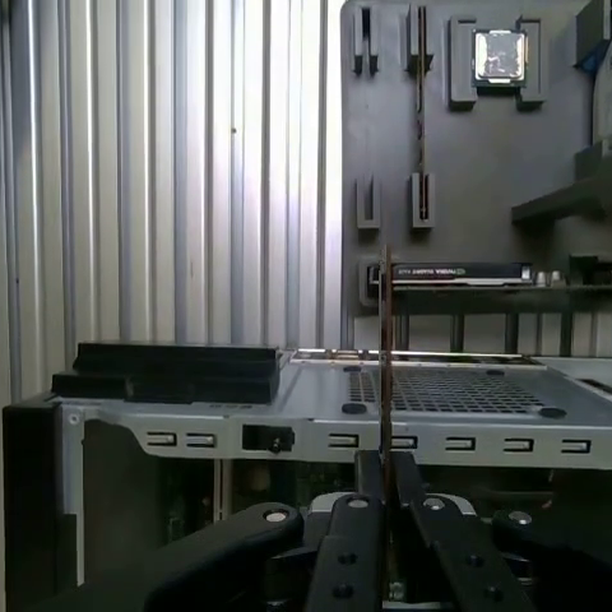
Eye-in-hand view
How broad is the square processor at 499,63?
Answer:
3.4 centimeters
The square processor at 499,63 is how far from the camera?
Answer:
32.7 centimeters
